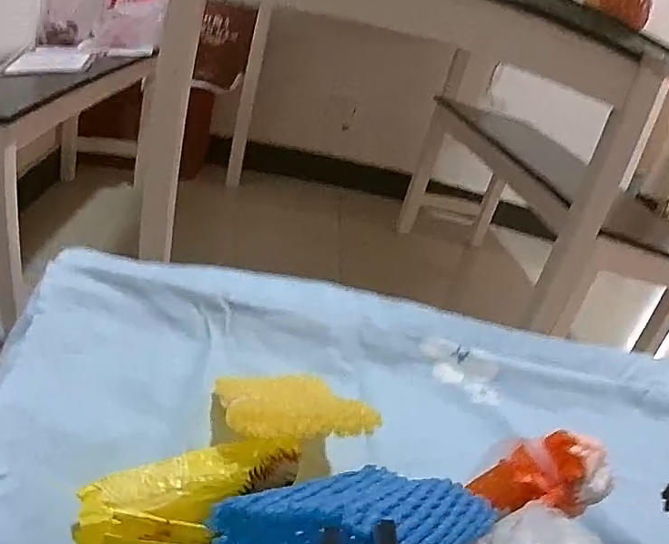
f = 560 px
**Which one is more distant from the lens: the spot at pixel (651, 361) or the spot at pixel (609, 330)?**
The spot at pixel (609, 330).

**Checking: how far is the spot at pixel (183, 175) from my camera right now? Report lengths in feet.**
5.8ft.

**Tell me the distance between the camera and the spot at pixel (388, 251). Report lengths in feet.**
5.3ft.

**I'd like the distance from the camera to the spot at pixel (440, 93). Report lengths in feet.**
6.0ft.

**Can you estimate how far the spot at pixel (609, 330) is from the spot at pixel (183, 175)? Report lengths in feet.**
4.7ft.

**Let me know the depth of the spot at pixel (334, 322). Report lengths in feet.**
1.1ft.

